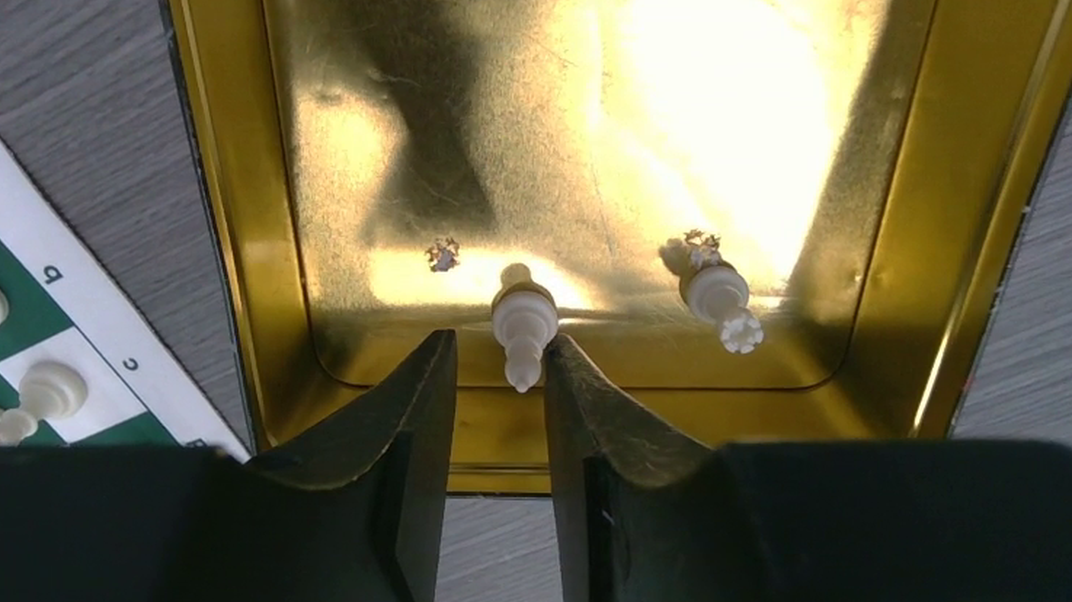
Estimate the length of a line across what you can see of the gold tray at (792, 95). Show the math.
Physical span ≈ 16.7 cm
Opposite edges: (211, 203), (1026, 203)
Span in pixels = 1026 − 211 = 815 px
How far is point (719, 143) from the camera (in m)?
0.172
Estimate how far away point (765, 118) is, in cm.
16.9
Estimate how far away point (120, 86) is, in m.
0.171
